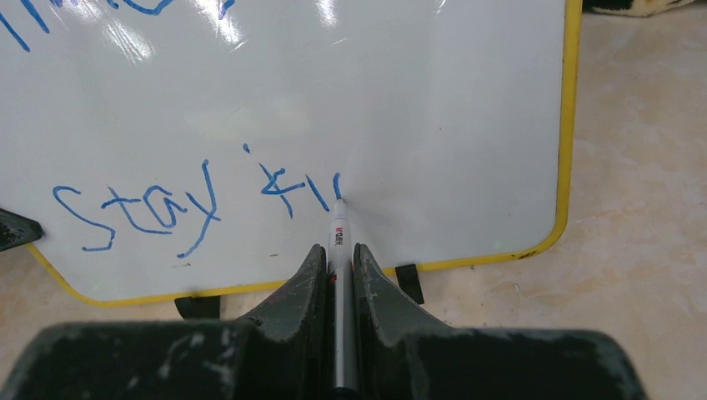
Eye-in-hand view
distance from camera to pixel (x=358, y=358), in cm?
It's about 8.3 cm away.

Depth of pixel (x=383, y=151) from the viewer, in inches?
Approximately 7.5 in.

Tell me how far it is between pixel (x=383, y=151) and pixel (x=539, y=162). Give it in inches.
About 3.2 in.

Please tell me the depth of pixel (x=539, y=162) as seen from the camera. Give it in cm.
Approximately 18.4 cm.

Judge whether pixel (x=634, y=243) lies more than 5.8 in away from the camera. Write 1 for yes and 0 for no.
1

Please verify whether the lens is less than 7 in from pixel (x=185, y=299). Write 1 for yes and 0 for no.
0

